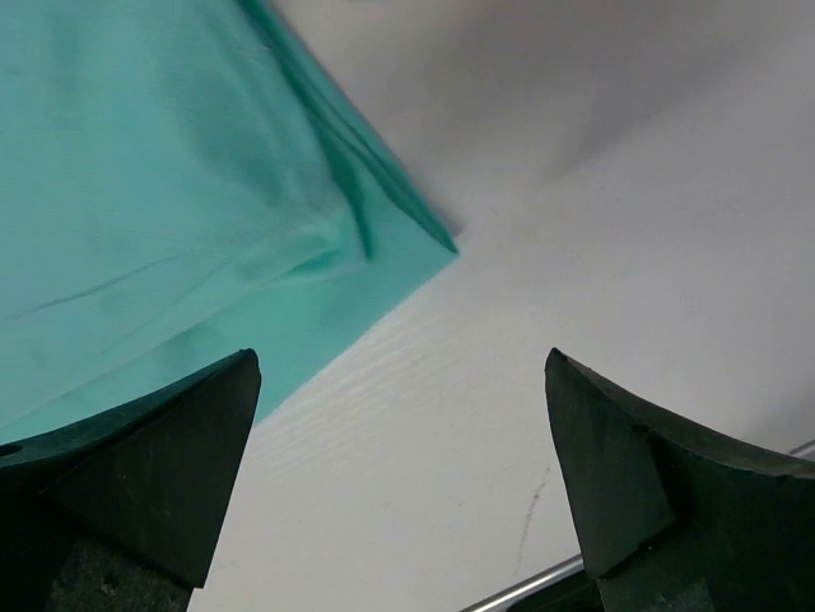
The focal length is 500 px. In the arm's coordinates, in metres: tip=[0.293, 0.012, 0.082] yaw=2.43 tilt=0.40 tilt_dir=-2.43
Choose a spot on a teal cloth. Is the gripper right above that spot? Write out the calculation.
Teal cloth: at (205, 207)
Going straight down, the gripper lands at: (396, 272)
Error right in the picture: about -0.071 m
Error up in the picture: about 0.031 m
Picture right, in the arm's axes = (cos(yaw), sin(yaw)) = (cos(2.43), sin(2.43)) = (-0.757, 0.653)
Picture up, in the arm's axes = (-sin(yaw), cos(yaw)) = (-0.653, -0.757)
Move = error right * picture right + error up * picture up = -0.071 * (-0.757, 0.653) + 0.031 * (-0.653, -0.757) = (0.034, -0.070) m
Target = tip + move = (0.293, 0.012) + (0.034, -0.070) = (0.327, -0.058) m
Length of the move = sqrt(0.034^2 + (-0.070)^2) = 0.078 m
Lined up (within 0.02 m)? 0.078 >= 0.02, so no
